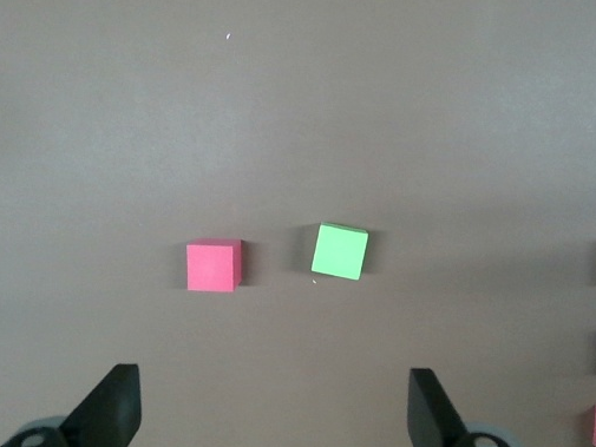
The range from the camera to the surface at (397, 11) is 58.8 centimeters.
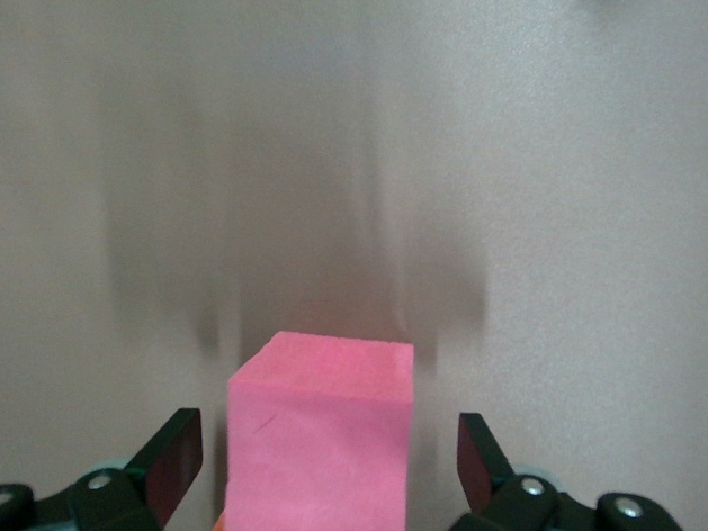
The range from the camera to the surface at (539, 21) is 16.2 centimeters.
